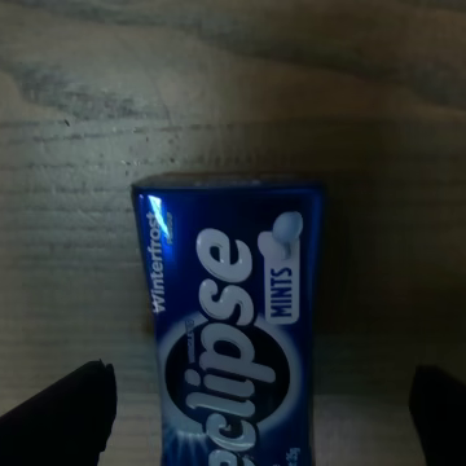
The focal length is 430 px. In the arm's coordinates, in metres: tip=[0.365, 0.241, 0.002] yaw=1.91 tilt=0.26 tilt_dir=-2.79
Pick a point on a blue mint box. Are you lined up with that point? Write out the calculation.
Blue mint box: at (232, 350)
Where the gripper would land: (269, 367)
Offset right in the picture ≈ -0.008 m
Offset up in the picture ≈ 0.010 m
Picture right, in the arm's axes = (cos(yaw), sin(yaw)) = (cos(1.91), sin(1.91)) = (-0.333, 0.943)
Picture up, in the arm's axes = (-sin(yaw), cos(yaw)) = (-0.943, -0.333)
Move = offset right · picture right + offset up · picture up = -0.008 · (-0.333, 0.943) + 0.010 · (-0.943, -0.333) = (-0.007, -0.011) m
Target = tip + move = (0.365, 0.241) + (-0.007, -0.011) = (0.358, 0.230) m
Length of the move = √((-0.007)² + (-0.011)²) = 0.013 m
Lined up (within 0.02 m)? 0.013 < 0.02, so yes
